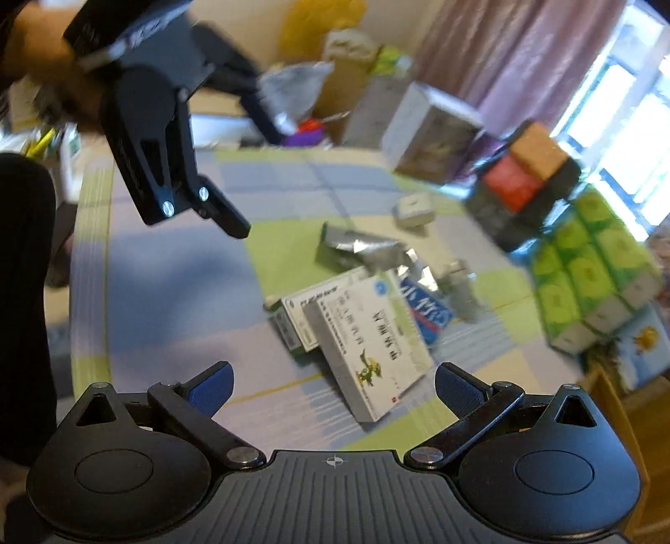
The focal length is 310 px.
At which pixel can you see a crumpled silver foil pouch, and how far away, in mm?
[356,251], 377 mm

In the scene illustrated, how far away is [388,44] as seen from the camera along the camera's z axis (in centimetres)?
153.9

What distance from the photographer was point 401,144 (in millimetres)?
595

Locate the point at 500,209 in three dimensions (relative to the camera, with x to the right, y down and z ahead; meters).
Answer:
(0.341, -0.167, 0.563)

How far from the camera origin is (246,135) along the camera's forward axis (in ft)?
3.099

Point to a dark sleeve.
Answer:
(25, 293)

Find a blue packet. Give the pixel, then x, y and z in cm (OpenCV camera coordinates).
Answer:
(423, 310), at (10.3, 2.2, 34.9)

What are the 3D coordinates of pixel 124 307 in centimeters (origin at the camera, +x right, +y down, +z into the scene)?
(-19.9, 1.6, 25.2)

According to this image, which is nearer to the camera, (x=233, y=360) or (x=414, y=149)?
(x=233, y=360)

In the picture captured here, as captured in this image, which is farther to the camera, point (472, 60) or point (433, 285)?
point (472, 60)

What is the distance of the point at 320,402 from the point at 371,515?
0.791ft

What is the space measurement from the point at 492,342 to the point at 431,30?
1.952 meters

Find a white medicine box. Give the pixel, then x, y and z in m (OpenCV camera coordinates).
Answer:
[369, 343], at (0.032, 0.047, 0.277)

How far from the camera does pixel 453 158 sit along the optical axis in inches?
23.47

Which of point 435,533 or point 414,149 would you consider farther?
point 414,149

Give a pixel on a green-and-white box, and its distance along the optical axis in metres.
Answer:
(297, 322), 0.273 metres

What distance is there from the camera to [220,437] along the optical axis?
6.2 cm

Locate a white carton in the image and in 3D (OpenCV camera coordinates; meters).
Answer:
(431, 130), at (0.193, -0.316, 0.539)

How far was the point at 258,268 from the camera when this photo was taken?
34.5 centimetres

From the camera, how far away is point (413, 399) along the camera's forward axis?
0.311 m

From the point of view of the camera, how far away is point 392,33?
1472 millimetres

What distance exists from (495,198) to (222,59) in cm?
58.2

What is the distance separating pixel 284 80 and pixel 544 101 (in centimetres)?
119.5
